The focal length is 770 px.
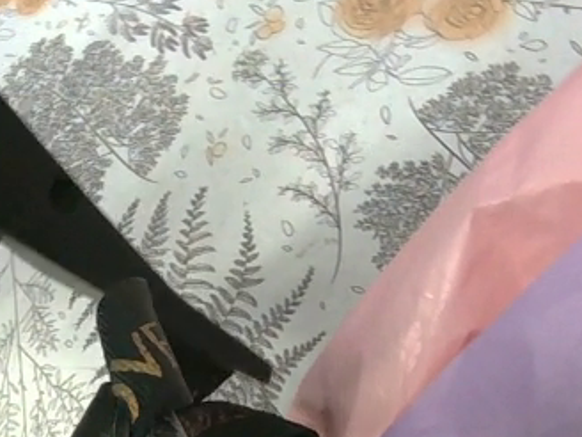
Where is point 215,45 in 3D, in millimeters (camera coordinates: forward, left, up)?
(391, 39, 85)

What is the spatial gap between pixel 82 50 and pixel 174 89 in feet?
0.271

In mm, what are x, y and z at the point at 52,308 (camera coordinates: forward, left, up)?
(361, 116, -43)

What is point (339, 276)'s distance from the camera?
304 mm

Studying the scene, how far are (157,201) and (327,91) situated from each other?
0.091 meters

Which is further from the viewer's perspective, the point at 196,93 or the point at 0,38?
the point at 0,38

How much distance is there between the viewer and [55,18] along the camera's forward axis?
46.3 cm

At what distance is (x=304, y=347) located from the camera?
29.6 cm

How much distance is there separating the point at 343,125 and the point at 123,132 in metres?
0.120

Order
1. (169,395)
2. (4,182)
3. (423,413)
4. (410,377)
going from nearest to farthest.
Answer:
1. (169,395)
2. (4,182)
3. (423,413)
4. (410,377)

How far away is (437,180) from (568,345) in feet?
0.499

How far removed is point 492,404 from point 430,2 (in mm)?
220

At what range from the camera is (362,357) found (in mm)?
224

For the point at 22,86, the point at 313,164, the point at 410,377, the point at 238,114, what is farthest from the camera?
the point at 22,86

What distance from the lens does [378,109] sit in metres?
0.332

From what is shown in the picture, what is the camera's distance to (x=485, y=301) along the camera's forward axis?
0.217 m

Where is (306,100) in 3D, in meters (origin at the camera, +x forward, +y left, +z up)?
(0.351, -0.005, 0.051)

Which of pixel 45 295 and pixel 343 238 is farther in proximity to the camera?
pixel 45 295

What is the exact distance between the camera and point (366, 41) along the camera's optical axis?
13.76 inches

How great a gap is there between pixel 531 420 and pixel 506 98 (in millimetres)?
173

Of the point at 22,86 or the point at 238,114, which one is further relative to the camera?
the point at 22,86

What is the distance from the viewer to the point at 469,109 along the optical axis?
31.4cm

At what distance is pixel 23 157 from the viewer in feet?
0.485
